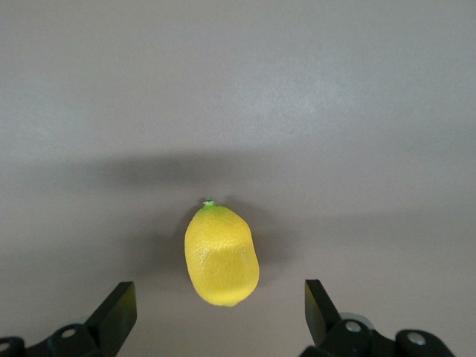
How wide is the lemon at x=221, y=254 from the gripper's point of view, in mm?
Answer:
57 mm
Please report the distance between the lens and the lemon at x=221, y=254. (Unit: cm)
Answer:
22.0 cm
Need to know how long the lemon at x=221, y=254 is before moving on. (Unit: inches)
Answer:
3.7 in
